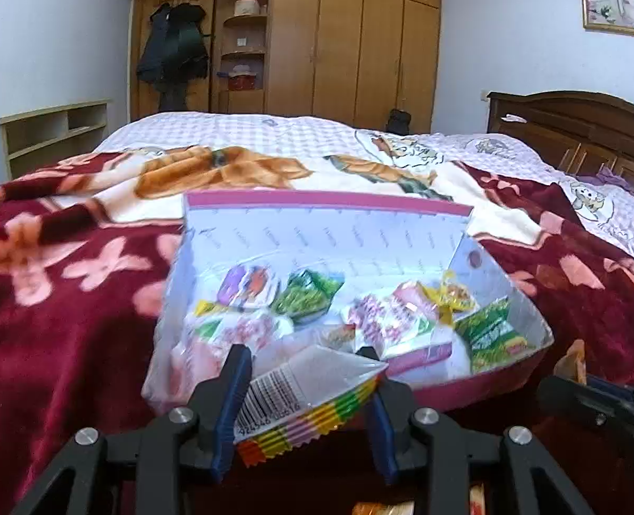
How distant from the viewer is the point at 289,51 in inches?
92.30

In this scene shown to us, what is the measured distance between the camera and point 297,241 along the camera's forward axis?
0.291 meters

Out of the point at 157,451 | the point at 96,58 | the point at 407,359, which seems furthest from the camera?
the point at 96,58

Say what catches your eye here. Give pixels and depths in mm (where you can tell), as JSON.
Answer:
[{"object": "low shelf", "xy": [29, 138]}, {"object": "wooden headboard", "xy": [629, 143]}, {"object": "pink box", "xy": [450, 380], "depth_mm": 166}, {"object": "rainbow-edged snack packet", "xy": [308, 399], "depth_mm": 87}, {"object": "red floral blanket", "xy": [24, 333], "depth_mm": 174}]

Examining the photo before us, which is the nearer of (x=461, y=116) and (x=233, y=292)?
(x=233, y=292)

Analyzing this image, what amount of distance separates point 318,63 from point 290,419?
115.17 inches

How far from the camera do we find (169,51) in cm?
230.5

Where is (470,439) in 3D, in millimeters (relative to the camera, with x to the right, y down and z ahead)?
(42, 48, 69)

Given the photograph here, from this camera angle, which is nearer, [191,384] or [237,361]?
[237,361]

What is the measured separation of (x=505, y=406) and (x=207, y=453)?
0.768 feet

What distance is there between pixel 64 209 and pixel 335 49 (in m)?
2.777

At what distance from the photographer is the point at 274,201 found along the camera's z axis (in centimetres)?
26.3

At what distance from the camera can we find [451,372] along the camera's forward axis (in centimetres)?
22.5

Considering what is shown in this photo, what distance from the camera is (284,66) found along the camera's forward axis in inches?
94.69

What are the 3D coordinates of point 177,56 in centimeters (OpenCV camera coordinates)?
(-124.8, -186.9, 234.2)

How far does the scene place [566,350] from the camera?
0.232 metres

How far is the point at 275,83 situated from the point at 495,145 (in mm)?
1913

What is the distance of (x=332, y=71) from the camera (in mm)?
2496
